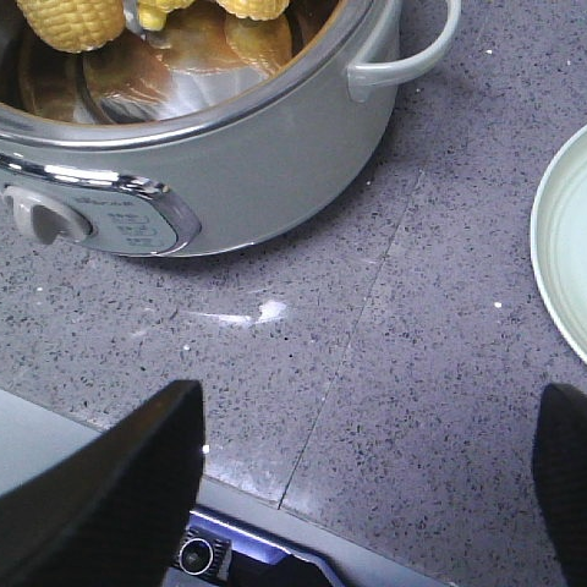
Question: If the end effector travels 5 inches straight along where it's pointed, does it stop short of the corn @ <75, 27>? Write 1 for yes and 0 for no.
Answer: 1

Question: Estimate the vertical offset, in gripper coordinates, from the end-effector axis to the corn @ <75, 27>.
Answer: Up 3.1 inches

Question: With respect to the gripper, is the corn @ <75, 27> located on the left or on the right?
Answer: Left

